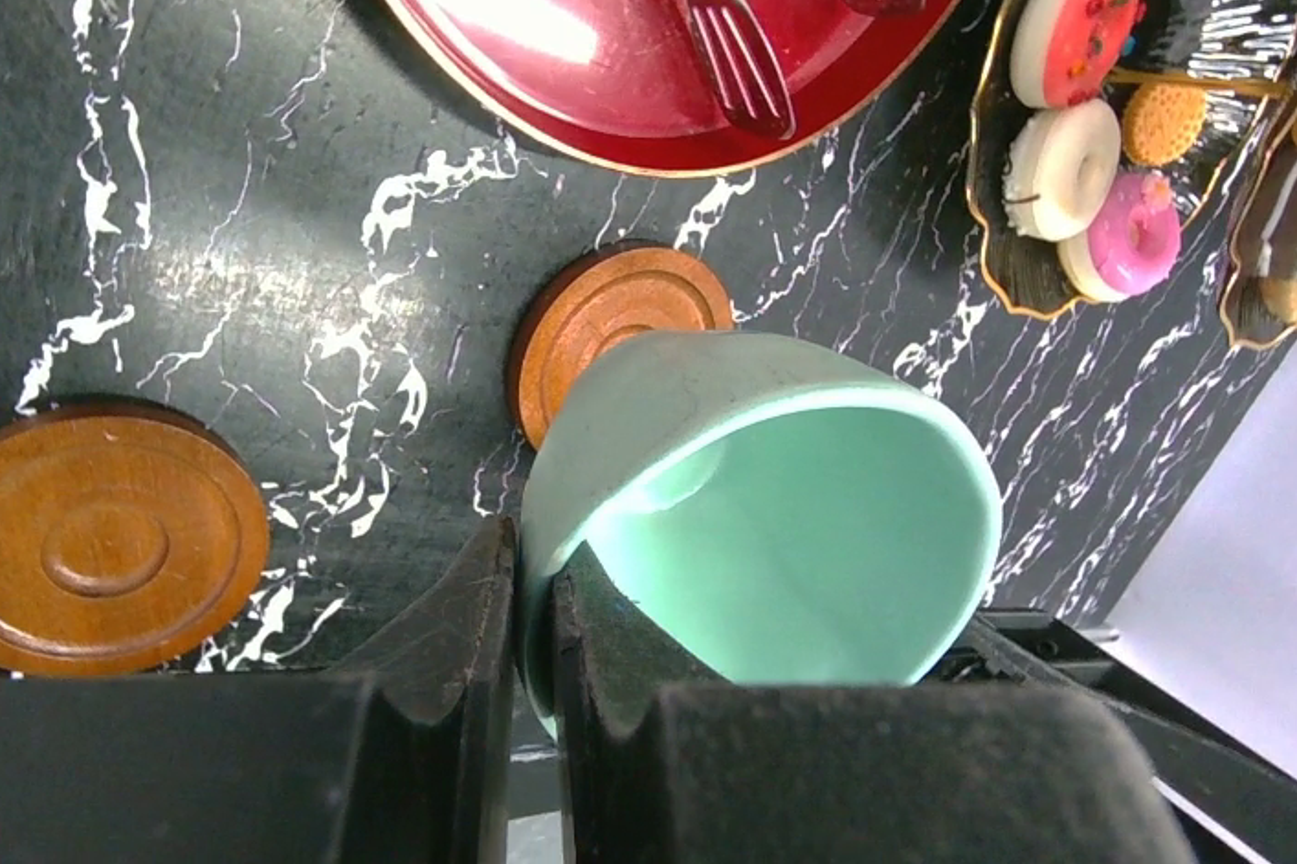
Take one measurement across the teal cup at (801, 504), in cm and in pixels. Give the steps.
Actual span ≈ 7.8 cm
Edges: (521, 543), (993, 478)
Span in pixels = √((993 - 521)² + (543 - 478)²) = 476 px
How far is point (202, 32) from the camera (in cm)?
23.0
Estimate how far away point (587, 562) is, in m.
0.117
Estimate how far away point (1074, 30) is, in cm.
34.1
